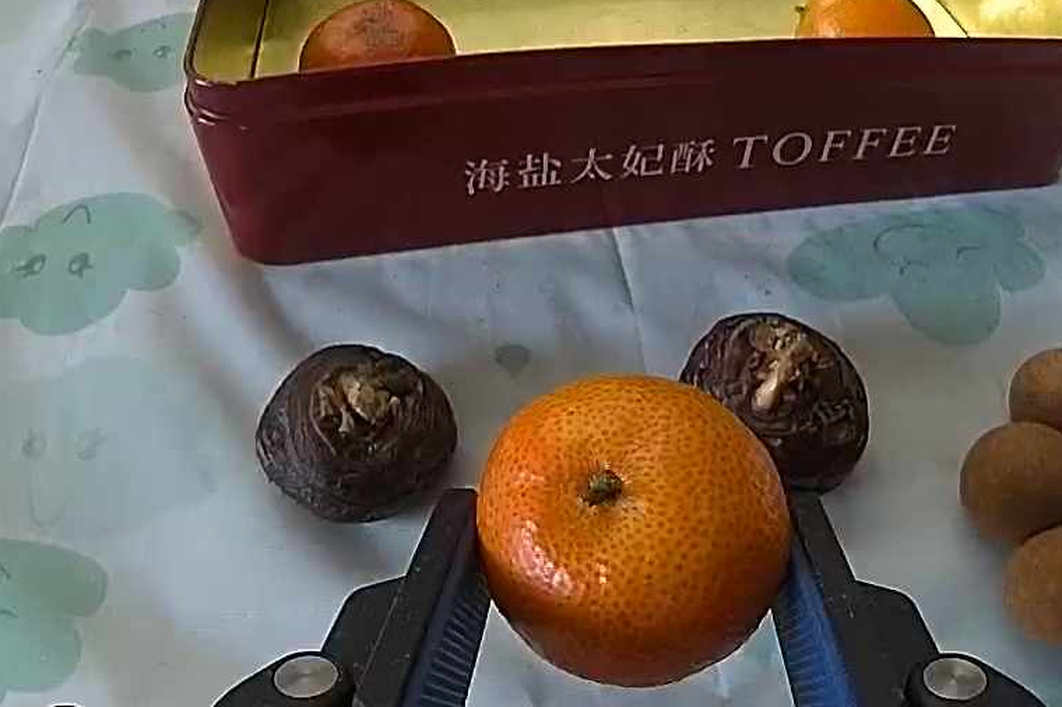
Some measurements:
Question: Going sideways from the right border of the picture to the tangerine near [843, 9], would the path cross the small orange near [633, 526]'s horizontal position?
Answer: no

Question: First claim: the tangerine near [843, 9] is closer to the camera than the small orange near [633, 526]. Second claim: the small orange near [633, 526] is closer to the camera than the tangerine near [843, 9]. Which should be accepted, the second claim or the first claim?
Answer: the second claim

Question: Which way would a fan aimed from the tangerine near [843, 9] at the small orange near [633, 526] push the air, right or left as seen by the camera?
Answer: left

